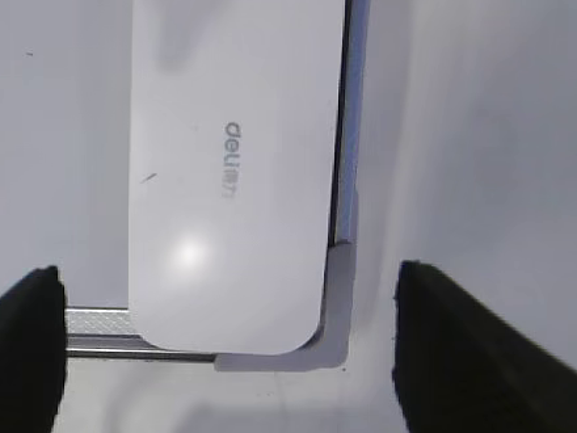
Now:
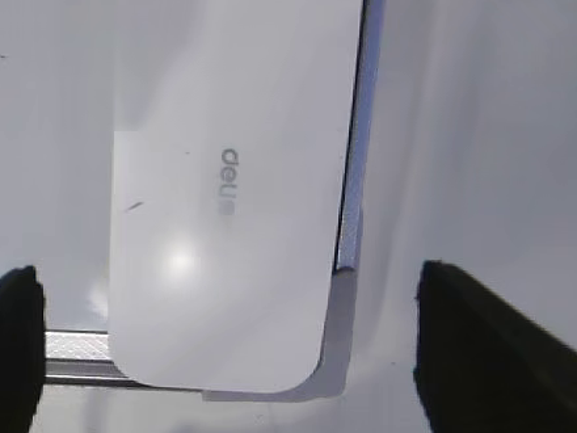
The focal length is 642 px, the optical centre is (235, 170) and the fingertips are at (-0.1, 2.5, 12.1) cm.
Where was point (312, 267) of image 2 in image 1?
[309, 230]
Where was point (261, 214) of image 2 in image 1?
[262, 182]
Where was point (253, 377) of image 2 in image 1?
[259, 338]
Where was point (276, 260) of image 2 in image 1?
[276, 225]
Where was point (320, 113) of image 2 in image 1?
[312, 87]
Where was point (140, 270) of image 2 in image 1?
[156, 239]
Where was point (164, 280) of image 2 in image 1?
[175, 251]
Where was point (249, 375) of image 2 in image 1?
[255, 337]
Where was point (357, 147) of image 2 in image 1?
[348, 121]
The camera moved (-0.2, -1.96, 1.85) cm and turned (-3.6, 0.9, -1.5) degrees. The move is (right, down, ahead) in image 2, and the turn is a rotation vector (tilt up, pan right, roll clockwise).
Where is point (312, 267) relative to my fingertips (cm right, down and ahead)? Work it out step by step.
Same point in image 1: (309, 230)
Lens distortion: small
With the camera's turn undone = (309, 230) rotated by (3.6, -0.9, 1.5) degrees = (297, 191)
Shift in y = 191 - 267 = -76 px
Pixels from centre = 191 - 170 = 21 px
Depth = (focal length * move down - pixels from centre * move ahead) / shift = (642 * (-1.96) - 21 * 1.85) / (-76) = (-1258.32 - 38.85) / (-76) = -1297.17 / (-76) = 17.1 cm
Right of the camera = (x - centre x) * depth / focal length = (312 - 235) * 17.1 / 642 = 2.1 cm
Down from the camera = (y - centre y) * depth / focal length = (267 - 170) * 17.1 / 642 = 2.6 cm
Offset = (right, down, depth) - fingertips = (2.1, 2.6, 17.1) - (-0.1, 2.5, 12.1) = (2.2, 0.1, 5.0) cm
If I closed now, would that point be between the fingertips? no
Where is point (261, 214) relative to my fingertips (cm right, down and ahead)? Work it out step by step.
Same point in image 1: (262, 182)
Lens distortion: small
With the camera's turn undone = (262, 182) rotated by (3.6, -0.9, 1.5) degrees = (252, 142)
Shift in y = 142 - 214 = -72 px
Pixels from centre = 142 - 170 = -28 px
Depth = (focal length * move down - pixels from centre * move ahead) / shift = (642 * (-1.96) - (-28) * 1.85) / (-72) = (-1258.32 - (-51.8)) / (-72) = -1206.52 / (-72) = 16.8 cm
Right of the camera = (x - centre x) * depth / focal length = (261 - 235) * 16.8 / 642 = 0.7 cm
Down from the camera = (y - centre y) * depth / focal length = (214 - 170) * 16.8 / 642 = 1.2 cm
Offset = (right, down, depth) - fingertips = (0.7, 1.2, 16.8) - (-0.1, 2.5, 12.1) = (0.8, -1.3, 4.7) cm
If I closed now, would that point be between the fingertips? no
